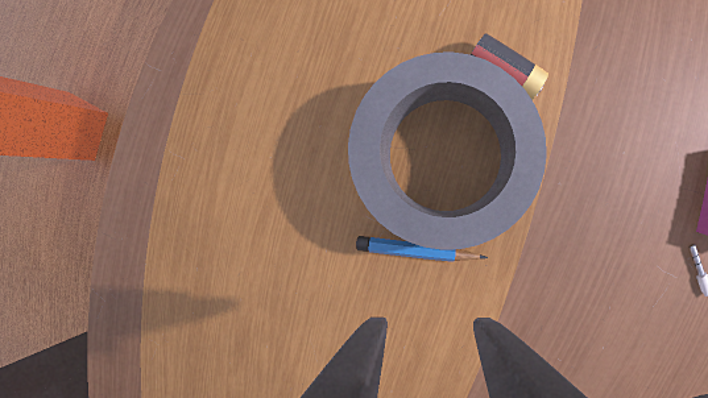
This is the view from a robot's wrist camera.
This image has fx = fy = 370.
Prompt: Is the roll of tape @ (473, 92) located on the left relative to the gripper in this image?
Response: No

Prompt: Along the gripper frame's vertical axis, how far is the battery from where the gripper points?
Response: Up 13.0cm

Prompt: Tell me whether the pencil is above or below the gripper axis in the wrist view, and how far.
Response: Up 1.0cm

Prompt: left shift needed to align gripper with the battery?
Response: No

